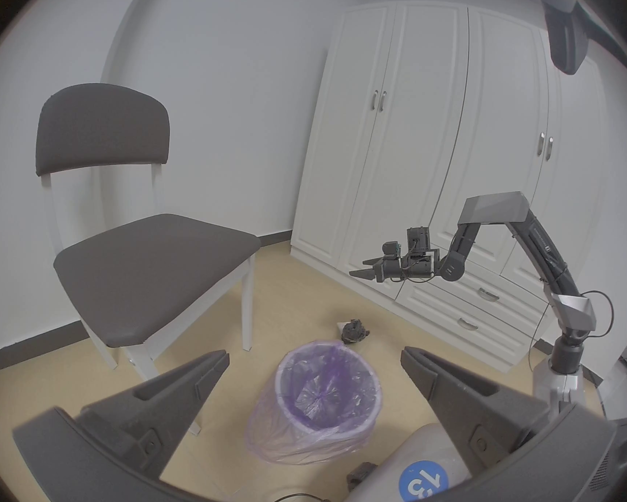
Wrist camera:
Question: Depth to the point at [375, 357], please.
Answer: ~693 millimeters.

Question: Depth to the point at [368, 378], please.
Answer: ~373 millimeters.

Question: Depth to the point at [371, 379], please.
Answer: ~365 millimeters.

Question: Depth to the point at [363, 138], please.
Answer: ~884 millimeters.

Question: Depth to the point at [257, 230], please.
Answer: ~1329 millimeters.

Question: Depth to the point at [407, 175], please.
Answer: ~803 millimeters.

